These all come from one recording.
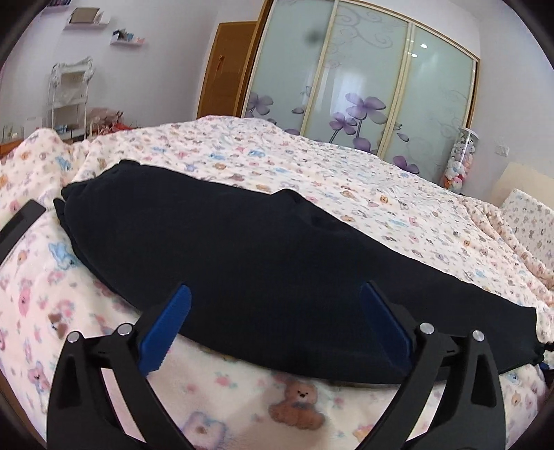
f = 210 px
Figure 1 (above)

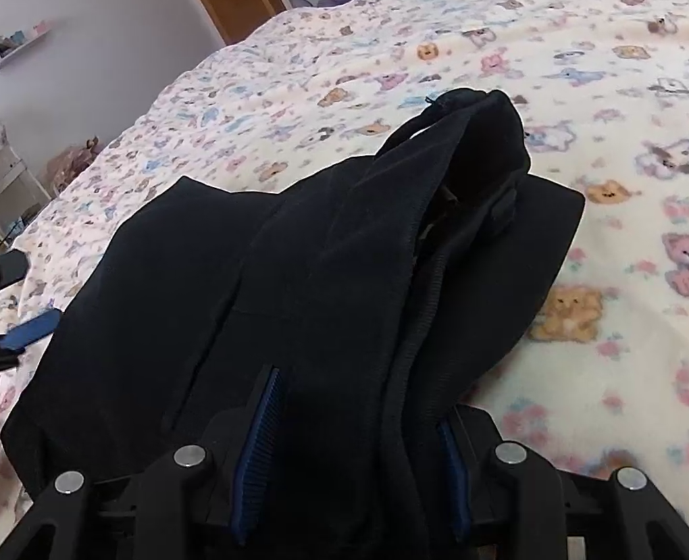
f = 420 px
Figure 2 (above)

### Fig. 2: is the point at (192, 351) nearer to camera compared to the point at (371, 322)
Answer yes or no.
no

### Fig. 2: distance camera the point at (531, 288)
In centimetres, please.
about 12.9 cm

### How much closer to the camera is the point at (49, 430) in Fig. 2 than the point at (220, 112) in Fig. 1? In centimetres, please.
227.3 cm

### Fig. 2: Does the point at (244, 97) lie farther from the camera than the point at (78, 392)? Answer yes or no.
yes

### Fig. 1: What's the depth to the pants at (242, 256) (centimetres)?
about 20.7 cm

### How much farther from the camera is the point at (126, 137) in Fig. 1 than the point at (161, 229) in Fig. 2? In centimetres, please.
17.6 cm

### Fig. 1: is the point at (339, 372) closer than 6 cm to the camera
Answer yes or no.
no

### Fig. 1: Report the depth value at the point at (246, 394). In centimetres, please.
about 9.7 cm

